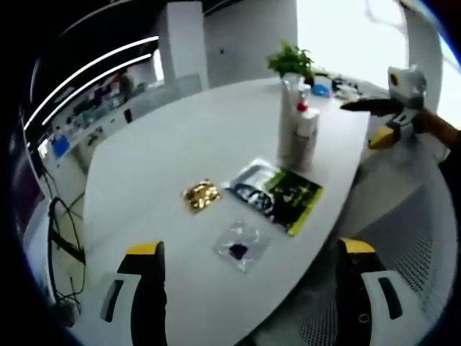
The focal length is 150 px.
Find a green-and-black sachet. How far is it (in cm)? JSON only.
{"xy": [277, 196], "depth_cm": 26.1}
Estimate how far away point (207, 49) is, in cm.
232.6
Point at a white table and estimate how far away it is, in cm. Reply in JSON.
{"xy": [166, 143], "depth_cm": 45.3}
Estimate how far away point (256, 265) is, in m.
0.18
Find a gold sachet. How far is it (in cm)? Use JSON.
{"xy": [200, 194], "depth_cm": 28.2}
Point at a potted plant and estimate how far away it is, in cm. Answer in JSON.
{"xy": [289, 61], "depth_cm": 79.2}
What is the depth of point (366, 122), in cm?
51.5
